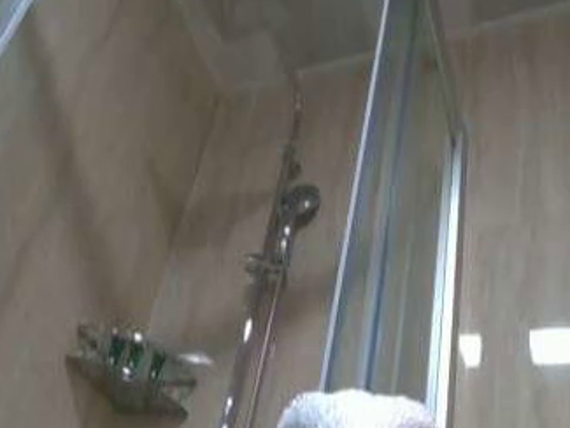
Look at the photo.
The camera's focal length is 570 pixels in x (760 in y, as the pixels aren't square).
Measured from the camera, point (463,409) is four feet away.
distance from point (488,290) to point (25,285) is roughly three feet
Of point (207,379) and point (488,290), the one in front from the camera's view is point (488,290).
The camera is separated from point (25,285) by four feet.
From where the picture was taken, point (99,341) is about five feet away.
